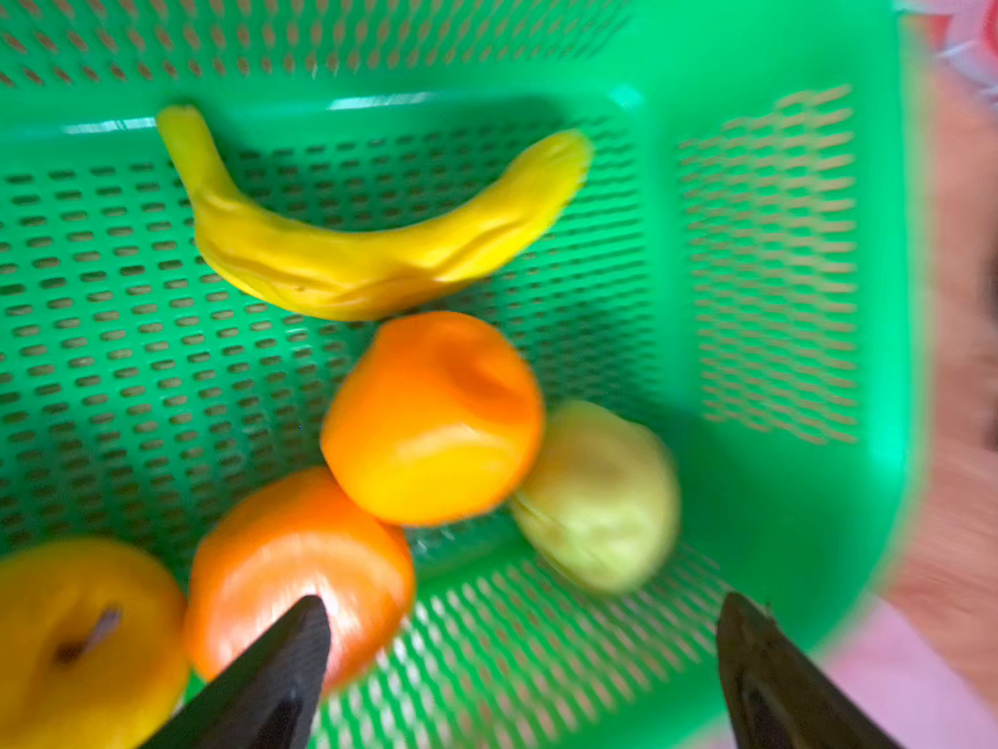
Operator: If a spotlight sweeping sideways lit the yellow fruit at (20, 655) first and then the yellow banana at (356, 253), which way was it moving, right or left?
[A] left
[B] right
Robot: B
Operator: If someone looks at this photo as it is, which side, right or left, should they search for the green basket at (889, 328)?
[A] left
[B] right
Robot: B
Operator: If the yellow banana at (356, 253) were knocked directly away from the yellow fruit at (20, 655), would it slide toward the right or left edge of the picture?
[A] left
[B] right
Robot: B
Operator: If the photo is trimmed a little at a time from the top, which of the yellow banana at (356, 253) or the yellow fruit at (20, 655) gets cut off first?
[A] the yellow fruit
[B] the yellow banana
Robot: B
